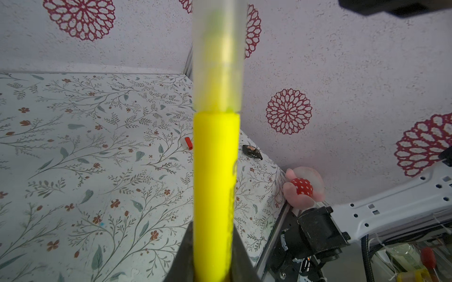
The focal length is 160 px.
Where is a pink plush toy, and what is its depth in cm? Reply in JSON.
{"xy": [303, 191], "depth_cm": 50.3}
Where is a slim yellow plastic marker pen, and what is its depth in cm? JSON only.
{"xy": [215, 230], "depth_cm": 5.5}
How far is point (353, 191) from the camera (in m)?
0.56
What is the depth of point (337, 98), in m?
0.52
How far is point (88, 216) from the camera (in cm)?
28.1
